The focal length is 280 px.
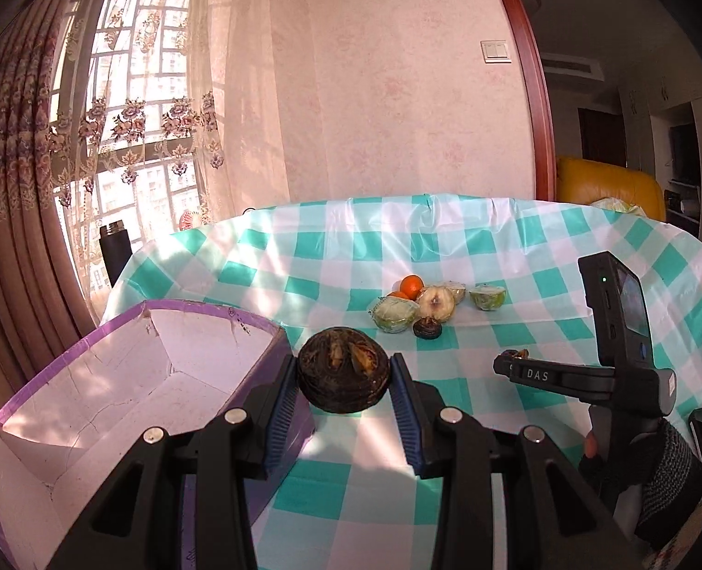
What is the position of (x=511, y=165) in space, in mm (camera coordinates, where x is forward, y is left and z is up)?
(722, -496, 372)

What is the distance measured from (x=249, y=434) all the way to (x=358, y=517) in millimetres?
167

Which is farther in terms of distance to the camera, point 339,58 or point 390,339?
point 339,58

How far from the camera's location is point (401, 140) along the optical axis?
887 millimetres

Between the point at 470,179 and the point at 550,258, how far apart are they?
48.3 cm

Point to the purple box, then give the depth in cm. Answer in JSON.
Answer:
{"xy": [129, 404], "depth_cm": 26.7}

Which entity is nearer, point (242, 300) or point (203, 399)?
point (203, 399)

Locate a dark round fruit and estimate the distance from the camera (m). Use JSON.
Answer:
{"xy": [343, 375], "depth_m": 0.102}

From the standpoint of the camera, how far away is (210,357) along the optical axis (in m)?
0.297

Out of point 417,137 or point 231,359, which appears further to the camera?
point 417,137

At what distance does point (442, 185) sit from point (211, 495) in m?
0.977

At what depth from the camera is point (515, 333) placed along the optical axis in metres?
0.351

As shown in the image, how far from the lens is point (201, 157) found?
102.7cm

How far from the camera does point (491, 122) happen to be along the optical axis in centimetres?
70.0

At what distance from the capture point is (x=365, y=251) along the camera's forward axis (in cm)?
53.4

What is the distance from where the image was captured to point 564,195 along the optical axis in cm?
100.6

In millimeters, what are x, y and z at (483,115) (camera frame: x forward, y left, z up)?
(703, -417, 532)

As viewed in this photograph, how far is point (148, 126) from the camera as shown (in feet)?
2.591

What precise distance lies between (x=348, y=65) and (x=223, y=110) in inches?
21.66
